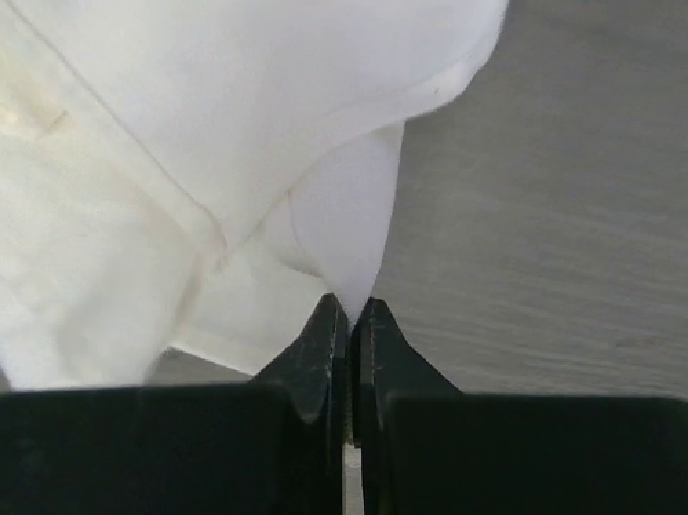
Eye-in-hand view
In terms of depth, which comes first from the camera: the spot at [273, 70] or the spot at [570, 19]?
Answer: spot at [273, 70]
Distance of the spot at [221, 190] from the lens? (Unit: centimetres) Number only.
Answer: 19.5
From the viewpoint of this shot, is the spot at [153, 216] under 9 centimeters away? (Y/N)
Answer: N
